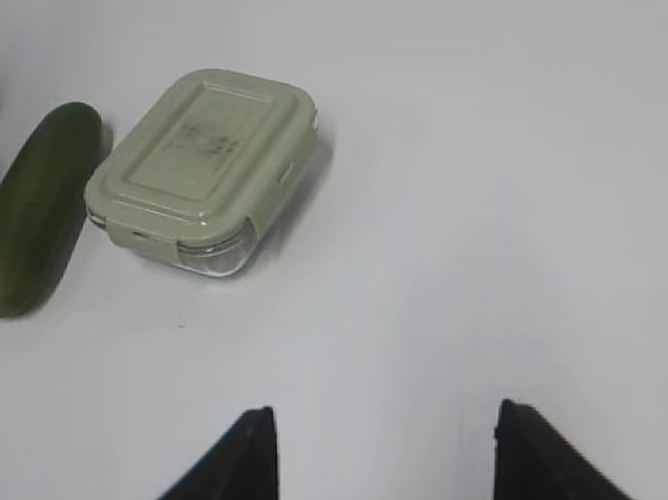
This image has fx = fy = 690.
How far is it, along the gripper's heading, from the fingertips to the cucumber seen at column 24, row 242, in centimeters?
29.7 cm

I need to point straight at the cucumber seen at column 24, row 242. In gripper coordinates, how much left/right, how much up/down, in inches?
left 8.1 in / down 2.3 in

